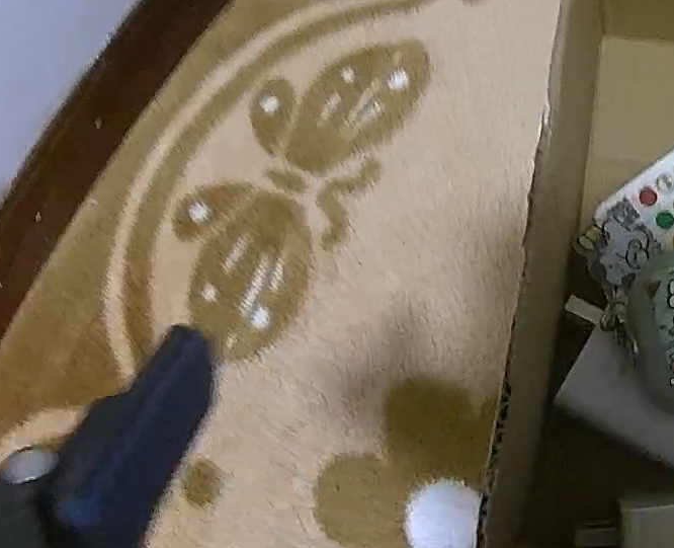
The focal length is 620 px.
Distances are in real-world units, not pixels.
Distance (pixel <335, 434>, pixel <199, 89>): 24.3 centimetres
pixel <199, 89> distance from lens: 39.3 centimetres
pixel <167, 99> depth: 40.5 centimetres
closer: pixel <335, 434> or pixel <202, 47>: Pixel <335, 434>
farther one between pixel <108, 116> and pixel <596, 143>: Pixel <108, 116>
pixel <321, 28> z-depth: 36.8 centimetres
